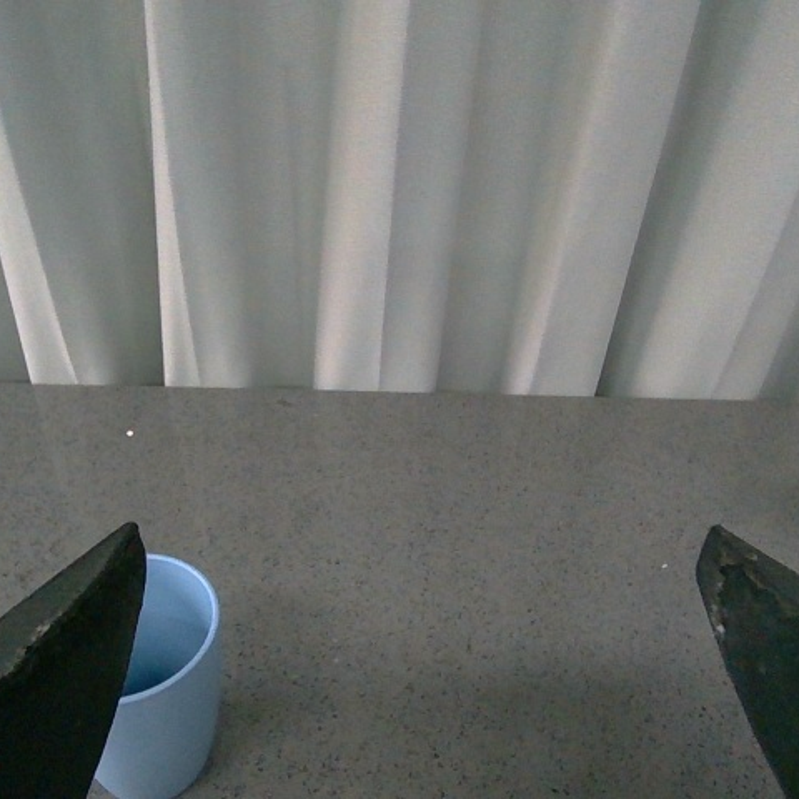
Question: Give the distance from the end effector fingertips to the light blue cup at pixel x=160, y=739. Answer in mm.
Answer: Approximately 236mm.

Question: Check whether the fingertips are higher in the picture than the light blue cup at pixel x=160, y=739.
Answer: Yes.

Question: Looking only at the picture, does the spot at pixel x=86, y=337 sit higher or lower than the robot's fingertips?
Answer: Higher.

